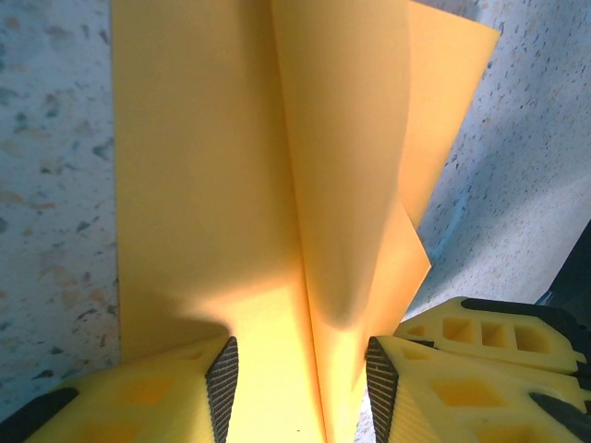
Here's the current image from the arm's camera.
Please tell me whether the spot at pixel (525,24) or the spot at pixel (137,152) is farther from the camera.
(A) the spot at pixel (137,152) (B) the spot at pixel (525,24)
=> (B)
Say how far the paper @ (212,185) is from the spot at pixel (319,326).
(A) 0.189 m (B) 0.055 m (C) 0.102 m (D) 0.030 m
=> (B)
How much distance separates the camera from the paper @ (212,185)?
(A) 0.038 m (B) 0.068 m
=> (B)
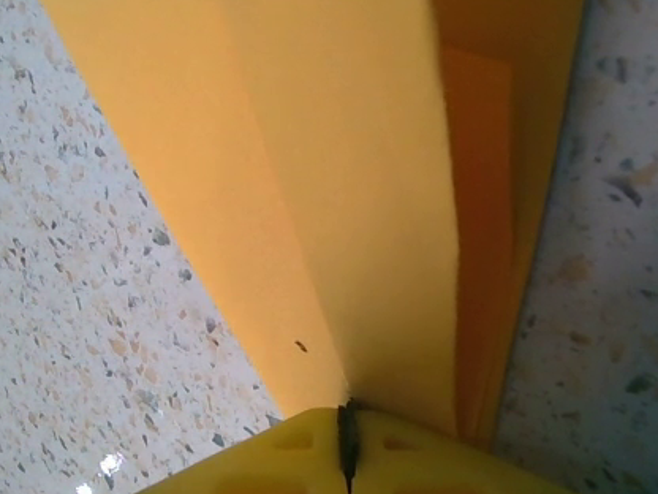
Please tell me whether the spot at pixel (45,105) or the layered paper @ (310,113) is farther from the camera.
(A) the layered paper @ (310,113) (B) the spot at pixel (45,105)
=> (B)
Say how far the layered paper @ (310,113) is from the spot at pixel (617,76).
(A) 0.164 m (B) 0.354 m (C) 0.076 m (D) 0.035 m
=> (D)
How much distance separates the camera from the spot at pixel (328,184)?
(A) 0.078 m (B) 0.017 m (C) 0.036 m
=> (A)
